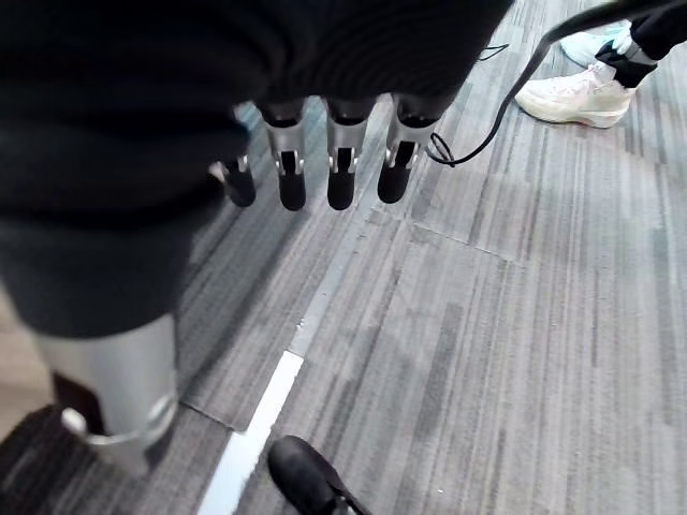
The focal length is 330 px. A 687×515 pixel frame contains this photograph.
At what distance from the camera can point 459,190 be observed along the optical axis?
76.3 centimetres

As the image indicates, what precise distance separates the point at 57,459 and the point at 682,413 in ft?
3.244

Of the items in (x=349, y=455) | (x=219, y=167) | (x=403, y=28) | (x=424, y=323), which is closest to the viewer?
(x=403, y=28)

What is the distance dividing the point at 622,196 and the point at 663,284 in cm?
22.9

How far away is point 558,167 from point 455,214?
0.319 m

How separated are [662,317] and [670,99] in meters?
0.776

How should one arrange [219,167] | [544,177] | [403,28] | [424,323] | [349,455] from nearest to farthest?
[403,28], [219,167], [349,455], [424,323], [544,177]

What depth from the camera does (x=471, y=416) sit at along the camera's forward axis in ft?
1.781

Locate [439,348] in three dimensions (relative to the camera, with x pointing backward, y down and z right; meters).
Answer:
(-0.590, 0.126, 0.182)

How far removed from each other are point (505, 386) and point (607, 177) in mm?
614

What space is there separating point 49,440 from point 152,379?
58.6 centimetres

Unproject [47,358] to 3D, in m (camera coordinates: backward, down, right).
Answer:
(-0.071, 0.017, -0.061)

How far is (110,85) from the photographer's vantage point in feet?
0.147

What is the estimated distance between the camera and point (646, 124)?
3.000ft

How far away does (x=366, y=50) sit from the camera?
0.212 ft

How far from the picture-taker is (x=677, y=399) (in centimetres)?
57.5

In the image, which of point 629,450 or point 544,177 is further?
point 544,177

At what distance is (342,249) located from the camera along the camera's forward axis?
26.26 inches

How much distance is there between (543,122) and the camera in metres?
0.886

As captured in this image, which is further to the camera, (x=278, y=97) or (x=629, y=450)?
(x=629, y=450)

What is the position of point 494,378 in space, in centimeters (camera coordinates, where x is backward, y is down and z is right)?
(-57.3, 17.3, 26.9)

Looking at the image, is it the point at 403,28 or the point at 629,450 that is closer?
the point at 403,28

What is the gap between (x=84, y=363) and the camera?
70 millimetres
